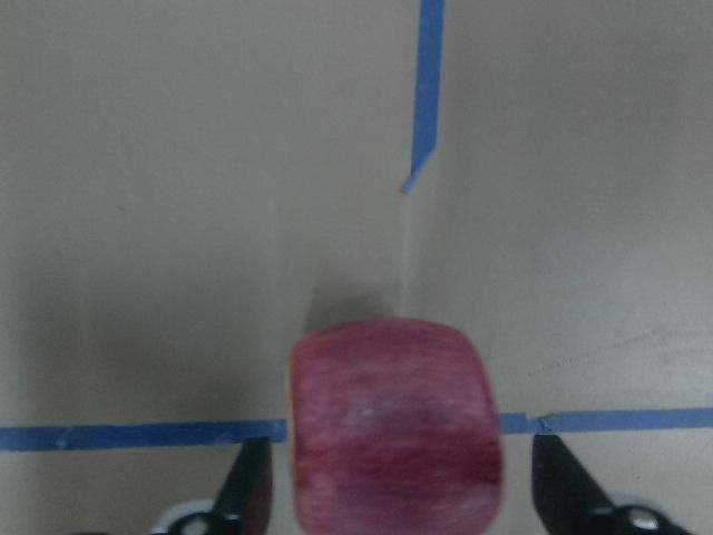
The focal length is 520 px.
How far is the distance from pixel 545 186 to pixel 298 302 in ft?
0.456

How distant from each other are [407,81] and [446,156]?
1.59 inches

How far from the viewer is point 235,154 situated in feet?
0.799

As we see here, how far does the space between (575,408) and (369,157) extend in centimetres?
17.6

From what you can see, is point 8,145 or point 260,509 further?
point 8,145

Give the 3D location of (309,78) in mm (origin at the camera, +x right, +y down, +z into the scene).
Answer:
(-24, -90, 243)

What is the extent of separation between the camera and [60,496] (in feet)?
0.835

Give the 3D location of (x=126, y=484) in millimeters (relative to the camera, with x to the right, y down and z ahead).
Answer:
(-117, 108, 258)

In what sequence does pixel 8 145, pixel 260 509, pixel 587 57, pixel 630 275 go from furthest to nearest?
pixel 630 275
pixel 587 57
pixel 8 145
pixel 260 509

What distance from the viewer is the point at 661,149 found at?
27.1 centimetres

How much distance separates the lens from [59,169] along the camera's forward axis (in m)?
0.235

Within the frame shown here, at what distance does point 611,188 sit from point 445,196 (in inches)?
3.51

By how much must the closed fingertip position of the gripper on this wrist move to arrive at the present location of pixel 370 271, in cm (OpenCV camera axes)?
(-0.7, -5.7, 10.0)

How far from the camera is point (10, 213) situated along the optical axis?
23.4 cm

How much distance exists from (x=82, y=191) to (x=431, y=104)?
0.554 feet

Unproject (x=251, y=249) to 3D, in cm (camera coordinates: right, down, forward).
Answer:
(-5.3, -1.0, 25.1)

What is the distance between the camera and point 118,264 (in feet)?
0.799

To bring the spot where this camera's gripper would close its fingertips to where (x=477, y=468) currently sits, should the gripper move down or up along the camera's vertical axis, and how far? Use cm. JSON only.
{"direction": "down", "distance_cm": 2.3}

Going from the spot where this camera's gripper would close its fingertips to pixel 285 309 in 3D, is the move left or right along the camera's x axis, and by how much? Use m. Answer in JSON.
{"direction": "left", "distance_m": 0.049}

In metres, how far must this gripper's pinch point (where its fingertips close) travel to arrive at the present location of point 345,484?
0.052

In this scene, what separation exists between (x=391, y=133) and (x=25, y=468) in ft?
0.793

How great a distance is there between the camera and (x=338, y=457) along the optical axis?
0.666ft

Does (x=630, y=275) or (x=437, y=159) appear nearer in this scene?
(x=437, y=159)

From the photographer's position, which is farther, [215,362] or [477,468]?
[215,362]

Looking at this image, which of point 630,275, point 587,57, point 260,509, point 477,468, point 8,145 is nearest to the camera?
point 260,509

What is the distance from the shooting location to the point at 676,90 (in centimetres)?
26.7

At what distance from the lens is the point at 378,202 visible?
256mm
